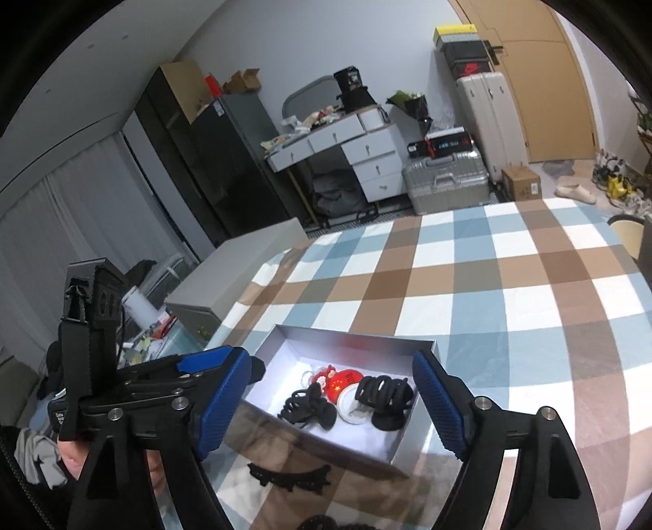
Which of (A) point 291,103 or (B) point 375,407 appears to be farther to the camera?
(A) point 291,103

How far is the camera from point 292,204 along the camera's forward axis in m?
2.065

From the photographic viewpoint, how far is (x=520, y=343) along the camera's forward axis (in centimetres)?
18.6

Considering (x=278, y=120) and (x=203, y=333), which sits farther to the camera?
(x=278, y=120)

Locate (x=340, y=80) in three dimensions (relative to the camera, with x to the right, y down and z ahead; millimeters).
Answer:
(47, -1295, 1220)

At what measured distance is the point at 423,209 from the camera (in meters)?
1.321

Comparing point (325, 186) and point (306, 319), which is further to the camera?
point (325, 186)

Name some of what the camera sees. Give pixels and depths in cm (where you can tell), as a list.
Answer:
- flat black hair clip (289, 475): 17.8 cm
- clear round pin badge (355, 406)
- red badge (344, 381): 24.4 cm
- grey box (241, 269): 55.8 cm
- silver box (351, 341): 22.4 cm

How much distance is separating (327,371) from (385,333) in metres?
0.082

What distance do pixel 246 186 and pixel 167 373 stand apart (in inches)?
83.24

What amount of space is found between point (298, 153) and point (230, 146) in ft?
2.086

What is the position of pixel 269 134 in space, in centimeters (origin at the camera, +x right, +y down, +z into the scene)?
(-55.8, -131.5, 189.7)

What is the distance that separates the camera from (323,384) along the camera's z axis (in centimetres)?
24.8

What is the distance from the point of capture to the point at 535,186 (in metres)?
0.900

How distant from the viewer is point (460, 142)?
1021 mm

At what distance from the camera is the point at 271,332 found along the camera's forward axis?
274mm

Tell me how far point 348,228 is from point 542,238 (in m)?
1.581

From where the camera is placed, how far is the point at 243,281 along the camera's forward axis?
0.539 meters
